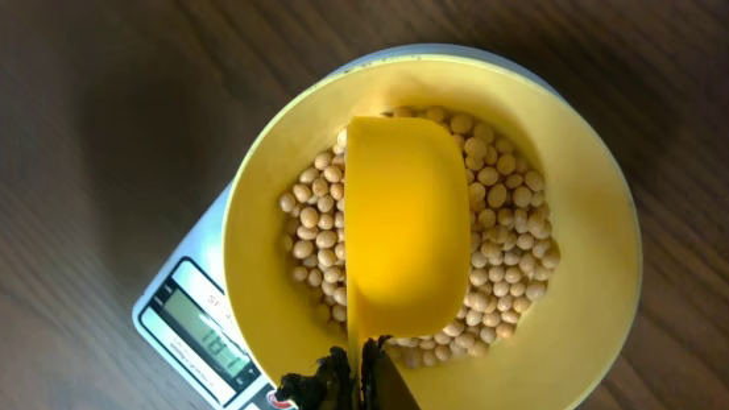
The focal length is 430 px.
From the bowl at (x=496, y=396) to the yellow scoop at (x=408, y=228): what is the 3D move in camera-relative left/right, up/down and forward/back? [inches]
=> Left by 1.4 inches / up by 2.2 inches / back by 1.5 inches
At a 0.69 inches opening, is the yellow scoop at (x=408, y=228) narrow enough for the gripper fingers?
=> No
